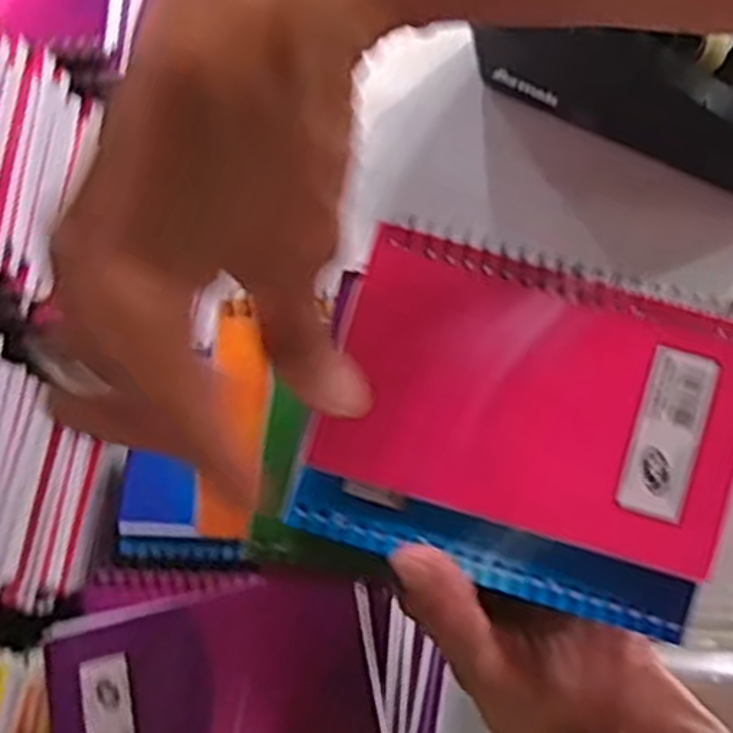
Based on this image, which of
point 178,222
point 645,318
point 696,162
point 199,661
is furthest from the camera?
point 696,162

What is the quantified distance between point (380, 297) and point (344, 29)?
0.397ft

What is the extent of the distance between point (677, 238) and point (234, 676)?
1.058 ft

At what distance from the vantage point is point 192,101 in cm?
18.6

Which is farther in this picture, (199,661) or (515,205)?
(515,205)

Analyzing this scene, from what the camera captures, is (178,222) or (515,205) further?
(515,205)

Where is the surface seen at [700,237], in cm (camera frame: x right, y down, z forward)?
(19.2, -7.4, 50.9)

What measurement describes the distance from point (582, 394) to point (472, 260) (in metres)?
0.055

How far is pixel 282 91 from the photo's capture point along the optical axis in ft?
0.614

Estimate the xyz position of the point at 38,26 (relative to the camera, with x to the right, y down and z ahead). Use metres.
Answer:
(-0.139, -0.149, 0.431)

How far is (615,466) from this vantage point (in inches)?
11.06

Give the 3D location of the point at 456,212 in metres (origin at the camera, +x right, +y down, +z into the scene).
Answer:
(0.055, -0.092, 0.554)

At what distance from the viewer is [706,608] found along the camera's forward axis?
0.449 metres

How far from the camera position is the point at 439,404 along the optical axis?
29.5cm

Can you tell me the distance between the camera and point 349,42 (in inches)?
7.52

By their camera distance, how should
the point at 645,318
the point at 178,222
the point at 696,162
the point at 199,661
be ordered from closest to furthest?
the point at 178,222 → the point at 645,318 → the point at 199,661 → the point at 696,162

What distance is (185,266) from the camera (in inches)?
8.29

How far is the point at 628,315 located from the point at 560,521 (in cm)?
6.7

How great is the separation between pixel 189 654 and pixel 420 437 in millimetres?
171

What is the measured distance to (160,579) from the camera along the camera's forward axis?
432 mm

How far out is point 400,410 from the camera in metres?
0.297

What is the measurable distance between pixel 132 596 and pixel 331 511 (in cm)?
16.1

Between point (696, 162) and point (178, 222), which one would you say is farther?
point (696, 162)
